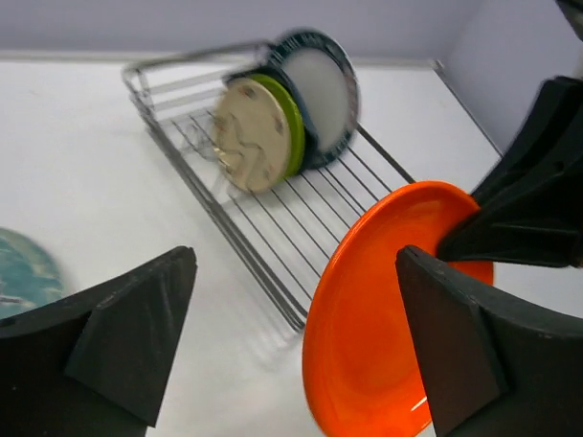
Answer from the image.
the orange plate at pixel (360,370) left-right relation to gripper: Right.
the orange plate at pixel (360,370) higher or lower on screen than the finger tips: Lower.
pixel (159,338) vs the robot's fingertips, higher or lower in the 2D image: Lower.
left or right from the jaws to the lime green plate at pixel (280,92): Left.
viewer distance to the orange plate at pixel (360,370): 20.5 centimetres.
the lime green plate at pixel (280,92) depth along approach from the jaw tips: 33.8 centimetres.
